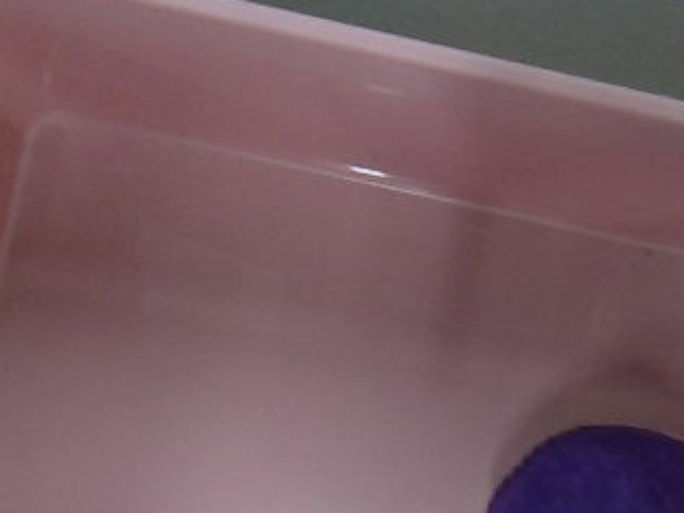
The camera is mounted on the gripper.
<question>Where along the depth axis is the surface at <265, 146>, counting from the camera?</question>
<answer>28.6 centimeters.</answer>
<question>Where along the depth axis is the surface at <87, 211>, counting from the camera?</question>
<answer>29.4 centimeters.</answer>
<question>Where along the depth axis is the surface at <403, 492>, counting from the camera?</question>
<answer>28.2 centimeters.</answer>
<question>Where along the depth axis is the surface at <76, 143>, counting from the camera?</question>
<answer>29.6 centimeters.</answer>
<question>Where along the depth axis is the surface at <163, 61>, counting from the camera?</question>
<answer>22.9 centimeters.</answer>
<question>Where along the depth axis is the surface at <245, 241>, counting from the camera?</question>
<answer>29.1 centimeters.</answer>
